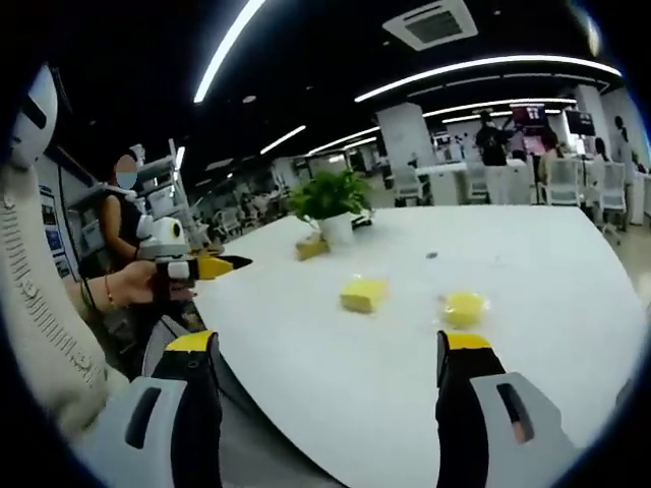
Checking: how far is the surface at column 401, row 87 from my camera right now? Give it in m. Return JSON.
Answer:
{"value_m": 4.015}
what's the real distance the surface at column 278, row 397 to the surface at column 393, row 119
Give it in m. Return JSON.
Answer:
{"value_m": 6.190}
Checking: how far is the surface at column 401, row 87 from the surface at column 450, row 242? Give it in m. Return JSON.
Answer:
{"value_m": 5.181}
The surface at column 234, row 345 to the surface at column 404, row 200, how far? Give it in m. Return JSON.
Answer:
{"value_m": 3.526}
Find the depth of the surface at column 234, row 345. Give it in m. Return JSON.
Answer:
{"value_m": 0.450}
Depth to the surface at column 278, row 397, please. Give it in m. Return JSON.
Answer:
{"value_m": 0.289}
closer one? the surface at column 404, row 200 / the surface at column 359, row 299
Return JSON.
Answer:
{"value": "surface at column 359, row 299"}
What's the distance from my viewpoint to the surface at column 393, row 119? Give it in m. Return JSON.
Answer:
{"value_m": 4.996}
